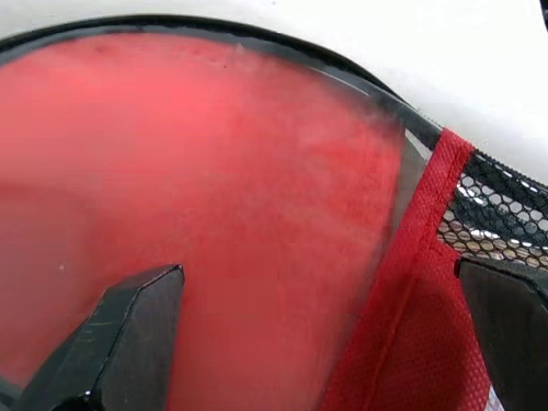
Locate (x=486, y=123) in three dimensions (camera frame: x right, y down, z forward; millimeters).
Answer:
(110, -43, 225)

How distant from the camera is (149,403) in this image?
2.87 inches

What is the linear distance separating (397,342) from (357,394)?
1.7 centimetres

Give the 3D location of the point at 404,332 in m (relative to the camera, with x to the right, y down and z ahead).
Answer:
(0.032, 0.031, 0.104)

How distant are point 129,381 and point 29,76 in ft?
0.397

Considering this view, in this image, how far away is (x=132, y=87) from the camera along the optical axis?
0.150m

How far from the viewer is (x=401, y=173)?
0.449 feet

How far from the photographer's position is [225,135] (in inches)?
5.57

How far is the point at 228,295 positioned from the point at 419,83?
18.6cm

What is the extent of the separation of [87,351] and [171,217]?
57mm

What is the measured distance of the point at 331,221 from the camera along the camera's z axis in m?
0.124

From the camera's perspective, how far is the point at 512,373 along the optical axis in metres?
0.079

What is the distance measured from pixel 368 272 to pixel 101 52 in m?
0.123

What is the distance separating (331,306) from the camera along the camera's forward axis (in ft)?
0.352

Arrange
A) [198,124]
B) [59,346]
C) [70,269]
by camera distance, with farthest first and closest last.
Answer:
1. [198,124]
2. [70,269]
3. [59,346]

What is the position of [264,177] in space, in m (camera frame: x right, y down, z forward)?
(-0.003, -0.009, 0.132)

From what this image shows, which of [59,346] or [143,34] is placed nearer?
[59,346]

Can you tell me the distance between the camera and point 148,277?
0.088 meters

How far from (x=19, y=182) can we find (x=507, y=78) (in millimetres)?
272

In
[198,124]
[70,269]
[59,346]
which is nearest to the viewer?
[59,346]

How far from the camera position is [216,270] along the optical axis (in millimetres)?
110

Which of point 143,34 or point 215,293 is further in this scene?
point 143,34
